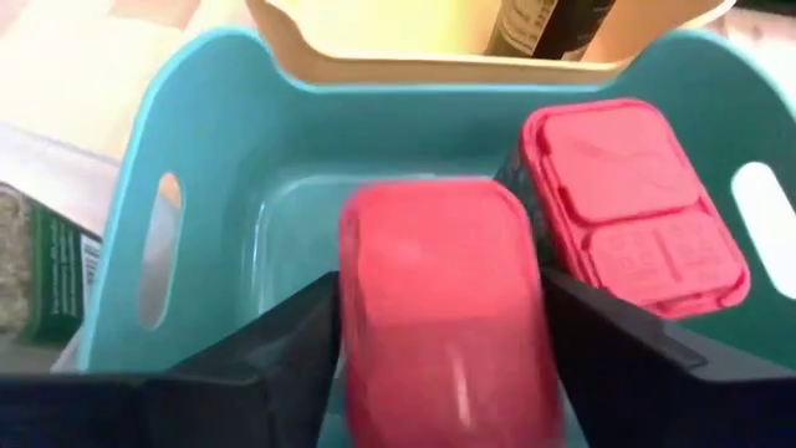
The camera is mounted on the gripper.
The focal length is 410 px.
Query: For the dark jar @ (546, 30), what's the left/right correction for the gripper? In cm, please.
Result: Right 5.6 centimetres.
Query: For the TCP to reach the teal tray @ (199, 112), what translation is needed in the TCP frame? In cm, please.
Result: Left 7.7 centimetres; up 4.3 centimetres; forward 4.3 centimetres.
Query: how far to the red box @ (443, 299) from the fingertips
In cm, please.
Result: Approx. 2.3 centimetres.
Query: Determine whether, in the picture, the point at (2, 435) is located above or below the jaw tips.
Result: Below.
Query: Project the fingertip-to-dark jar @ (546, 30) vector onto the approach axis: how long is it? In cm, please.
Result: Approx. 10.2 centimetres.
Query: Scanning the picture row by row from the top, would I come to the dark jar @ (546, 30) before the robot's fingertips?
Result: Yes.
